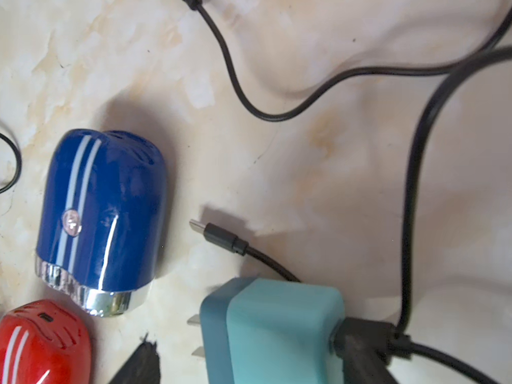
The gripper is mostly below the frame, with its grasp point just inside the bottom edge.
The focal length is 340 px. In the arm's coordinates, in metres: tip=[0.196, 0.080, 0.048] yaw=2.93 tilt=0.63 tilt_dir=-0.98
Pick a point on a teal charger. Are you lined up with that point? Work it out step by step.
Teal charger: pixel (277, 358)
Going straight down, the gripper lands at: (271, 340)
Error right in the image ≈ 0.001 m
Error up in the image ≈ -0.005 m
Image right, in the arm's axes = (cos(yaw), sin(yaw)) = (cos(2.93), sin(2.93)) = (-0.978, 0.210)
Image up, in the arm's axes = (-sin(yaw), cos(yaw)) = (-0.210, -0.978)
Move = error right * image right + error up * image up = 0.001 * (-0.978, 0.210) + (-0.005) * (-0.210, -0.978) = (0.000, 0.005) m
New position = tip + move = (0.196, 0.080) + (0.000, 0.005) = (0.196, 0.085) m
Distance to move = sqrt(0.000^2 + 0.005^2) = 0.005 m
Lined up (within 0.02 m)? 0.005 < 0.02, so yes
